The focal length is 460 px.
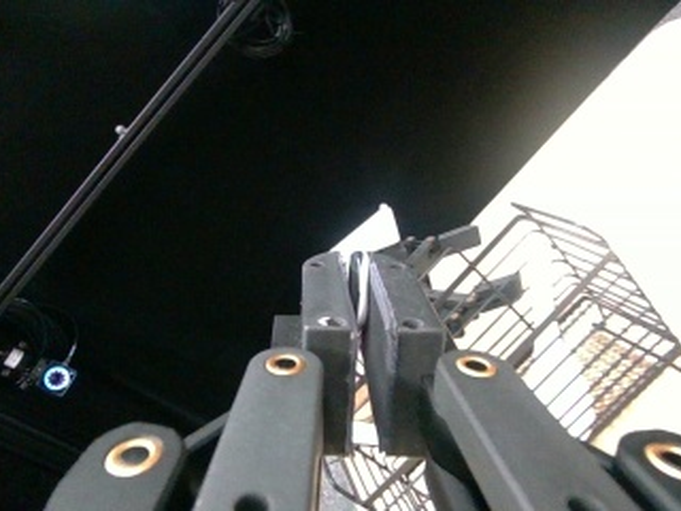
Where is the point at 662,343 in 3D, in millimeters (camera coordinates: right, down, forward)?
(225, 62, 340)

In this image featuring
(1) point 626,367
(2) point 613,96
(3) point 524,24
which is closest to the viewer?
(1) point 626,367

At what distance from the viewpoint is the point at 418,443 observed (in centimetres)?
8.0

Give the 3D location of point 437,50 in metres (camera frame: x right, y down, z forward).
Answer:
(0.225, -0.483, 1.103)

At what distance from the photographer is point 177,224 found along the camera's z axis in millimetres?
1064

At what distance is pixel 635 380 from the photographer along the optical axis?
31.6 cm

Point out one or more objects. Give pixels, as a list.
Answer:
- thin white handle (360, 279)
- basket (567, 309)

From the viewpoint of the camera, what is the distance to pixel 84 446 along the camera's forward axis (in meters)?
1.08

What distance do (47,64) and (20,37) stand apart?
63mm

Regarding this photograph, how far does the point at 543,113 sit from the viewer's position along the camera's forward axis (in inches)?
49.82

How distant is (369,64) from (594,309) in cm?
83.6

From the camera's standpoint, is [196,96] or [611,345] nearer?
[611,345]

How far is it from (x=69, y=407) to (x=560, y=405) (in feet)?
3.82

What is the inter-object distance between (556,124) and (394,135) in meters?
0.47

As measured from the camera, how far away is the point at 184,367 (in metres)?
1.24

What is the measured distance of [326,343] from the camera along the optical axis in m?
0.08

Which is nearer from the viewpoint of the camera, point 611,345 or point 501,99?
point 611,345

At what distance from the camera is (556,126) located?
129.2 cm
